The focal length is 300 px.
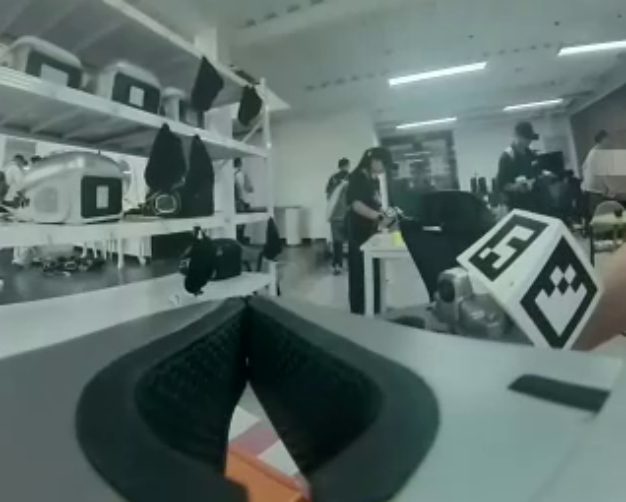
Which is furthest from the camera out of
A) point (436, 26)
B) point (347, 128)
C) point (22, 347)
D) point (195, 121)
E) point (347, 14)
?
point (347, 128)

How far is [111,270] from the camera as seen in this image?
3.063m

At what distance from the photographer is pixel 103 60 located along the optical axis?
99.7cm

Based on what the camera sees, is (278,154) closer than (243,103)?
No

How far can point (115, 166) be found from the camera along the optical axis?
2.985 feet

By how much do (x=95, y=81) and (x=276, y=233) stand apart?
141.3 centimetres

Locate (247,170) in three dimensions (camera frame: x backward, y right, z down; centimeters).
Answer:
(-507.9, -115.3, -141.6)

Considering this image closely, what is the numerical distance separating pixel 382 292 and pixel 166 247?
9.460 feet

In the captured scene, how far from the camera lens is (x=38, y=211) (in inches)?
27.28

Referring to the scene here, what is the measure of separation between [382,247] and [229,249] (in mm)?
1020

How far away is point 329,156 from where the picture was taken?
5.198 meters

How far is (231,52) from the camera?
2492mm

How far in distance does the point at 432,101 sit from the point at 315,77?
272.4cm

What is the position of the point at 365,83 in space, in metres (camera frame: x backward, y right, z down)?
(-4.074, 0.895, -2.450)

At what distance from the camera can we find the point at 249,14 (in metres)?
2.096

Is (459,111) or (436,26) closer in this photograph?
(436,26)

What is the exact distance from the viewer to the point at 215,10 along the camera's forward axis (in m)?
1.950

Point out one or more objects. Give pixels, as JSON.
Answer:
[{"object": "container", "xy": [268, 493]}]
